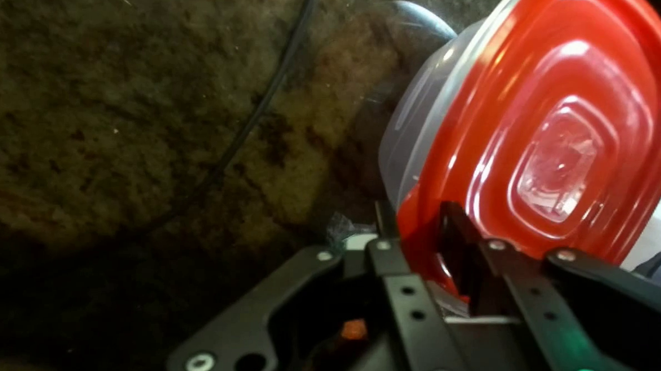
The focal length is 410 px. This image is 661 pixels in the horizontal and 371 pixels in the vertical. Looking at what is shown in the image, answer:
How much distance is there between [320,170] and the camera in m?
0.241

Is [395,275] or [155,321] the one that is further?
[155,321]

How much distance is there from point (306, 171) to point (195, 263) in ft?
0.263

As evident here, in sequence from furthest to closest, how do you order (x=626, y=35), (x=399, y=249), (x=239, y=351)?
(x=626, y=35) → (x=399, y=249) → (x=239, y=351)

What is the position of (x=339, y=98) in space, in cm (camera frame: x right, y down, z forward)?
(0.5, -5.0, 23.3)

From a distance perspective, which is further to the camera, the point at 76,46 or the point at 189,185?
the point at 189,185

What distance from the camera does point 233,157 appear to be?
21.9 cm

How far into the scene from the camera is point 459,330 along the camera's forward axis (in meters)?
0.092

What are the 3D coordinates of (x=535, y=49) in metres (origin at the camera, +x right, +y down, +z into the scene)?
(0.083, -0.055, 0.163)

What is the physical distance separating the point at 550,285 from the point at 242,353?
75mm

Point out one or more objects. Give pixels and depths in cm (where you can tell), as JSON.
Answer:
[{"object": "dark cable", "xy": [260, 107]}, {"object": "clear bowl", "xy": [413, 129]}, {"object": "dark stone table", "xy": [148, 124], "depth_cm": 19.9}]

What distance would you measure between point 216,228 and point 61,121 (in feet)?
0.289

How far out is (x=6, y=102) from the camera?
177 mm

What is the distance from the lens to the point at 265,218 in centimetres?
23.7

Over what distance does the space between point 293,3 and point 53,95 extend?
4.67 inches

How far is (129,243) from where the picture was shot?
0.212 m

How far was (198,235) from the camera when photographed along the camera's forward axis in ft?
0.736

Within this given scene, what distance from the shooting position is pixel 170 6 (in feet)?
0.620
